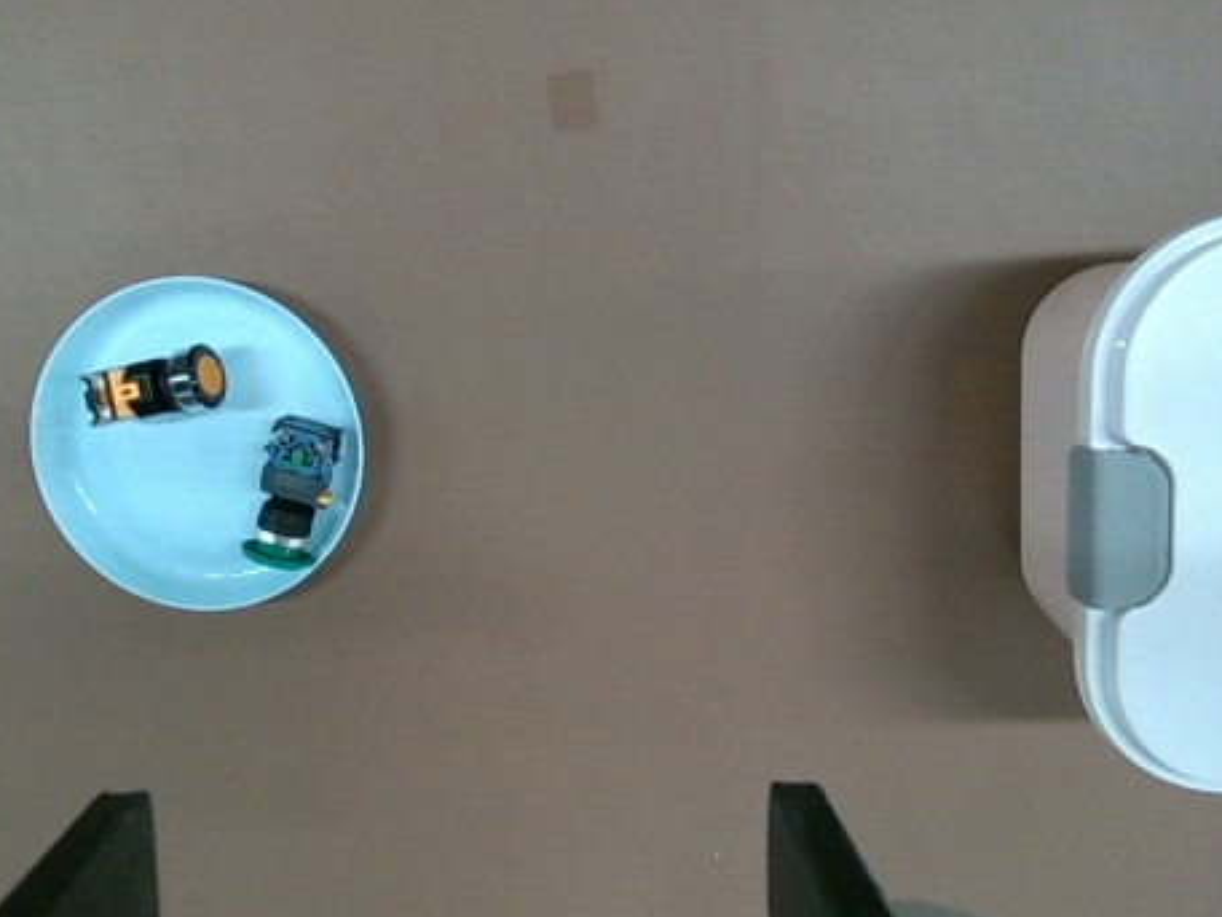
Which is shorter in length in real life, the grey clip or the plate located at (x=95, y=526)?
grey clip
The plate located at (x=95, y=526) is fixed in place. Closer to the camera or farther from it: which way does the grey clip have to go to reach it?
farther
As the image shows it, is the plate located at (x=95, y=526) left or right of the grey clip?
left
